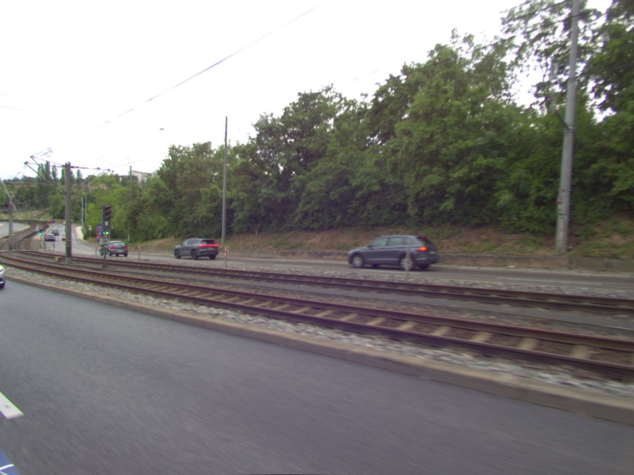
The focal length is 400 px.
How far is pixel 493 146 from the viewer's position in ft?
66.7

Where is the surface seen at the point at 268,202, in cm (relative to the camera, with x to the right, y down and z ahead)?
(-375, -266, 3045)

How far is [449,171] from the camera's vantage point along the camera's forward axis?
75.2 ft

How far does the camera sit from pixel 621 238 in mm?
16821

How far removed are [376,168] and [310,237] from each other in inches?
277

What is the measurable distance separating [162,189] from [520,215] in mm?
41811

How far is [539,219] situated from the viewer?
19189 mm

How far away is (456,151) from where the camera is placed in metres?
20.1

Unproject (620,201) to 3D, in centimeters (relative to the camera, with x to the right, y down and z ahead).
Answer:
(1286, -150, 1788)

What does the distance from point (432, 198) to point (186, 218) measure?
29963 mm

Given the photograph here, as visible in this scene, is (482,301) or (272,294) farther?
(272,294)

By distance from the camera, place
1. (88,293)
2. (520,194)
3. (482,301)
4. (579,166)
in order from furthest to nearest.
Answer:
(520,194)
(579,166)
(88,293)
(482,301)

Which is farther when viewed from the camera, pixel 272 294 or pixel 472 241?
pixel 472 241

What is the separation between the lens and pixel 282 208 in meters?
32.6

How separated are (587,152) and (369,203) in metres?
10.9

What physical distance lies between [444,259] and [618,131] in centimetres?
874

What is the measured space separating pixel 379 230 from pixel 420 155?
556 cm

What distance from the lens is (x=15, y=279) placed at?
15183mm

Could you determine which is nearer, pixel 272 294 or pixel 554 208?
pixel 272 294

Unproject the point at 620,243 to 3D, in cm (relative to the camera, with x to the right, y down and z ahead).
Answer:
(1197, 22, 1665)

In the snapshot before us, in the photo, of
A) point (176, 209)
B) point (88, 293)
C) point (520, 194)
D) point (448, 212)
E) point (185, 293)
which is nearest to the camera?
point (88, 293)

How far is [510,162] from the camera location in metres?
20.5

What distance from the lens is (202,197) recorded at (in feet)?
138
